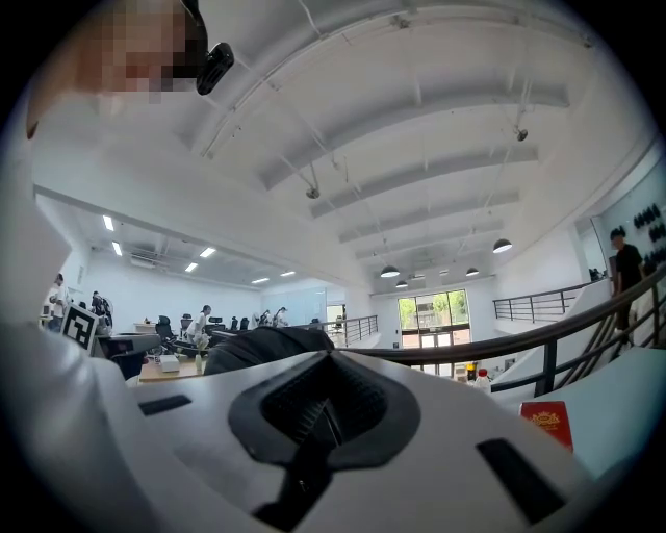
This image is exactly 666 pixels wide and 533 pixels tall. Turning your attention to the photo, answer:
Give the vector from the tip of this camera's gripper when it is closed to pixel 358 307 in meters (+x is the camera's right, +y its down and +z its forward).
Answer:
(1.112, 1.408, 6.320)

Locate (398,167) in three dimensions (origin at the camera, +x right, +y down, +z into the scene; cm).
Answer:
(126.9, -202.9, 257.0)

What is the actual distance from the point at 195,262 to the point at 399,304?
831.8 cm

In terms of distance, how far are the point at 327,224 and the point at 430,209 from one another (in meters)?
2.910

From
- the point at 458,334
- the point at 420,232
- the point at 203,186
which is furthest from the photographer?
the point at 458,334

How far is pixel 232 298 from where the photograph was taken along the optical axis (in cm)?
639.6

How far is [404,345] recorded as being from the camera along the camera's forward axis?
22.474ft

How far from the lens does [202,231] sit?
5.596 ft

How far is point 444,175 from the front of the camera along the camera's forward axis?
97.72 inches

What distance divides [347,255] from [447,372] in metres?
5.890

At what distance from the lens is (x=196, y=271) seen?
509.3 cm

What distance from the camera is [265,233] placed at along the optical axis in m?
2.689

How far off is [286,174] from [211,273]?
17.693 feet

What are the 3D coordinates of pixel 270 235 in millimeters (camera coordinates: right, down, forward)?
(-1145, -682, 2767)

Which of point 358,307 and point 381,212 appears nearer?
point 381,212

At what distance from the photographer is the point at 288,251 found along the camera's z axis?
3.162m

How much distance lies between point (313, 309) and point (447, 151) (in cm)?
636.6

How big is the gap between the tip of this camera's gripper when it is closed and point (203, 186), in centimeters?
273.4

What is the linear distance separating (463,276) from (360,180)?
19.035ft

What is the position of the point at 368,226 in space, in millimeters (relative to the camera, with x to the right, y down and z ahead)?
(1126, -1408, 4629)

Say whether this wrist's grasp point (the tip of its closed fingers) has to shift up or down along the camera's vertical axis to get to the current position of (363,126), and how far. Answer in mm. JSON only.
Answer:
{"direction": "up", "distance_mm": 2091}

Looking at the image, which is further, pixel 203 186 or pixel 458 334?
pixel 458 334

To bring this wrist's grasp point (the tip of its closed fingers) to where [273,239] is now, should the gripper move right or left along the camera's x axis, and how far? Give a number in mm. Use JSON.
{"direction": "left", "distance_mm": 1098}

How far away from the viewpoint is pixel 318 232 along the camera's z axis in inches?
167.76

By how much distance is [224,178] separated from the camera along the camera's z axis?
199.0cm

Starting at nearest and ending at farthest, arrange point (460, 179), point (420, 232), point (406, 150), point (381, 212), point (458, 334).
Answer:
point (406, 150) < point (460, 179) < point (381, 212) < point (420, 232) < point (458, 334)

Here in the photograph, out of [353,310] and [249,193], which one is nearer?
[249,193]
